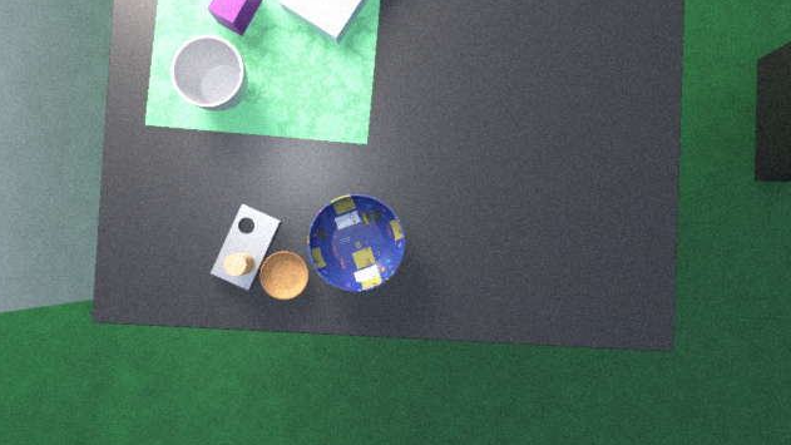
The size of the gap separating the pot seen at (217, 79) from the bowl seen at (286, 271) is 28.1 centimetres.
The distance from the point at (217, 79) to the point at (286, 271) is 39.4 centimetres.
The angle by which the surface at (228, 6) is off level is 0 degrees.
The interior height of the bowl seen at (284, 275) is 1.8 centimetres.
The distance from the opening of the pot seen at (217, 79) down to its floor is 9.3 centimetres.
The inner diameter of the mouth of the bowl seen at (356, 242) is 17.2 centimetres.
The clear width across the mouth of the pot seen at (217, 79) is 11.9 centimetres.
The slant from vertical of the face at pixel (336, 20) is 89 degrees.
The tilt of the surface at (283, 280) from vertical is 90 degrees.
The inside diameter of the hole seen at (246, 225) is 3.2 centimetres.
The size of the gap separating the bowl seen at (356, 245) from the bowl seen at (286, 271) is 2.4 centimetres.
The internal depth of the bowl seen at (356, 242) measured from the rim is 5.4 centimetres.
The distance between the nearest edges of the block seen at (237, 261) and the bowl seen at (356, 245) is 6.8 centimetres.
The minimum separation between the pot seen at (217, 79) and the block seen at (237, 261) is 17.6 centimetres.
